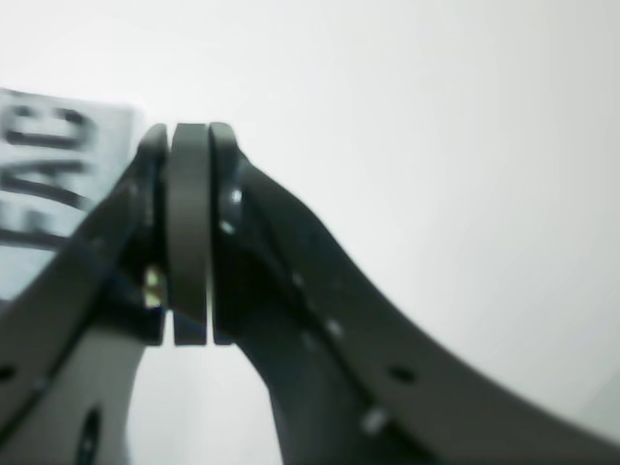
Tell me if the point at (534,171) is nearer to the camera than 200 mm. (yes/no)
no
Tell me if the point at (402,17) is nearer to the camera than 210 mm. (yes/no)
no
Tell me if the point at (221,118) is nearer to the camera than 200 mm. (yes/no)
no
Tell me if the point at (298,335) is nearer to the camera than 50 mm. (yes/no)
no
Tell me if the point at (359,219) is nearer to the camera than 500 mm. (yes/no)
yes
